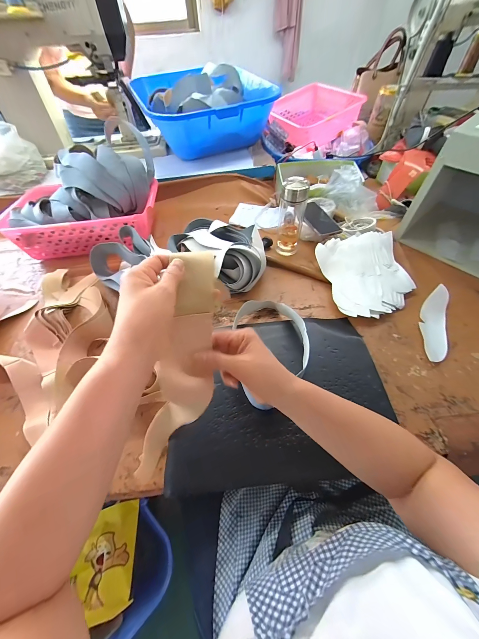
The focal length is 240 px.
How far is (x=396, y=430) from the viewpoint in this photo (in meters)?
0.314

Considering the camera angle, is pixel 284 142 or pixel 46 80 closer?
pixel 46 80

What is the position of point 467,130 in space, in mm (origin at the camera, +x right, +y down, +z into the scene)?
(490, -407, 521)

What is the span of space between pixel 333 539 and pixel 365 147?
4.104 feet

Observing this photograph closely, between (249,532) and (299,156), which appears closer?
(249,532)

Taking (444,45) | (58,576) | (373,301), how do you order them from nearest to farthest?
(58,576) → (373,301) → (444,45)

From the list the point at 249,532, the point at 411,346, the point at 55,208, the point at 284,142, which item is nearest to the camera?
the point at 249,532

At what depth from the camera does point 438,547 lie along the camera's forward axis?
25.5cm

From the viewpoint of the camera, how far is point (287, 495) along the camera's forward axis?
18.44 inches

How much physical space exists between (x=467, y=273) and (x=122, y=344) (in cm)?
82.7

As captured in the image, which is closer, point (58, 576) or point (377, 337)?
point (58, 576)

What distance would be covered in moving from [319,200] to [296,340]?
533 mm

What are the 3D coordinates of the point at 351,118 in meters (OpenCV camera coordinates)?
(0.482, -0.866, 1.044)

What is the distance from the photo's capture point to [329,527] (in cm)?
39.6

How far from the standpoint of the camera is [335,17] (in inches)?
59.58

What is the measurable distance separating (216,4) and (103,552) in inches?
103.58

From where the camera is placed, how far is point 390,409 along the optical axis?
447 mm

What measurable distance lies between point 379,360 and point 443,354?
0.130 metres

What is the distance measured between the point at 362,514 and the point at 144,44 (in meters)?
2.492

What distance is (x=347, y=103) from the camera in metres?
1.078

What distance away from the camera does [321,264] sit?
639 millimetres

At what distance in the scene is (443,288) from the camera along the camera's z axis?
57.6 centimetres

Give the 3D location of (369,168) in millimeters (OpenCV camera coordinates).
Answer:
(540, -628, 1008)
